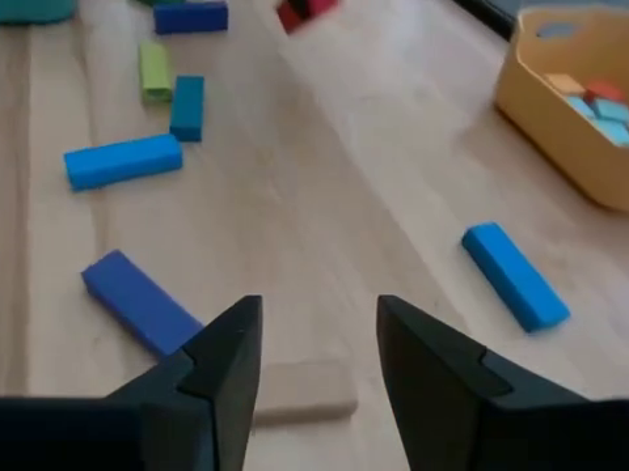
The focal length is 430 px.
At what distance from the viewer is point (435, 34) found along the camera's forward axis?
0.54m

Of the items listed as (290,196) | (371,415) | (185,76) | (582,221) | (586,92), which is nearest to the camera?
(371,415)

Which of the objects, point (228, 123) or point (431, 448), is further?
point (228, 123)

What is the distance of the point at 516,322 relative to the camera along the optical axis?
0.27m

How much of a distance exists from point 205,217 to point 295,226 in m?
0.06

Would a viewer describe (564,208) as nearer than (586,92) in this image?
Yes

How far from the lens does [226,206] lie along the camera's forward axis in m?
0.29

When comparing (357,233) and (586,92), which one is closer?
(357,233)

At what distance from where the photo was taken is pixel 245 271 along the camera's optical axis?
10.18 inches

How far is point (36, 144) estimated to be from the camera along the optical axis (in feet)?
0.97

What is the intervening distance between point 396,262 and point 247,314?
0.679 feet

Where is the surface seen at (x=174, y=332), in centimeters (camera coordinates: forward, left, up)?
(21.0, 7.1, -4.9)

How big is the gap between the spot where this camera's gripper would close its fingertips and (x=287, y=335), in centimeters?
13.3

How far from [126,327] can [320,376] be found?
10.5 cm

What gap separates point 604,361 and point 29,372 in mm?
318

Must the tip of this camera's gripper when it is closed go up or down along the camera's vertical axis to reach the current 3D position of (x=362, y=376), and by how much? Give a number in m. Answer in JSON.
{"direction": "down", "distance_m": 0.056}

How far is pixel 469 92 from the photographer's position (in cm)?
45.1

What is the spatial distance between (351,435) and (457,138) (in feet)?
0.93

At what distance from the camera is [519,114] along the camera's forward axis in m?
0.41

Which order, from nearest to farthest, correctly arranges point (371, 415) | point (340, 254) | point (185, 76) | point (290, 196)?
point (371, 415) → point (340, 254) → point (290, 196) → point (185, 76)

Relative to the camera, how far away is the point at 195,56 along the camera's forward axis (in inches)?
16.16

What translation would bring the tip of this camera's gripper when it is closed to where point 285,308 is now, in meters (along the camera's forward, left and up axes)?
(0.138, 0.019, -0.023)

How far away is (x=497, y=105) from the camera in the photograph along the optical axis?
1.450 ft

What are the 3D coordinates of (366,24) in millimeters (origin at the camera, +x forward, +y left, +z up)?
(524, -62, 257)

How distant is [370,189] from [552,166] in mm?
177

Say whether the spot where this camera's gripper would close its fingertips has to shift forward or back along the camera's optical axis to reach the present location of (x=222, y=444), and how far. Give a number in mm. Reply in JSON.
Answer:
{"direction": "back", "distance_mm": 45}

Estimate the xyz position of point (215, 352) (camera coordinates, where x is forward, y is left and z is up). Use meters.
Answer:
(0.072, 0.017, -0.020)
